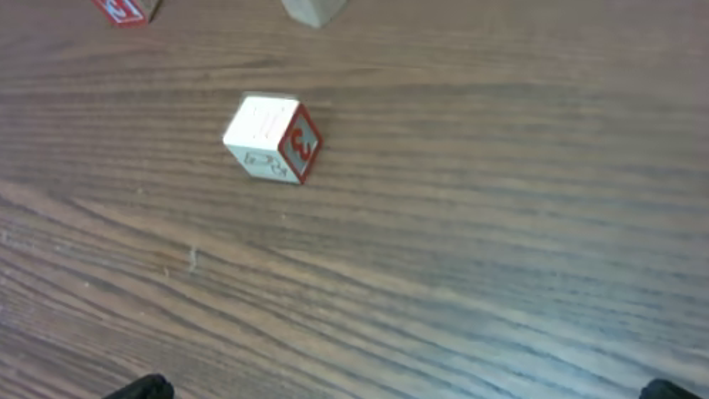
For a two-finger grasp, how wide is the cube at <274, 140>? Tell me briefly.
Side to side, the width of the cube at <274, 140> is about 4.2 cm.
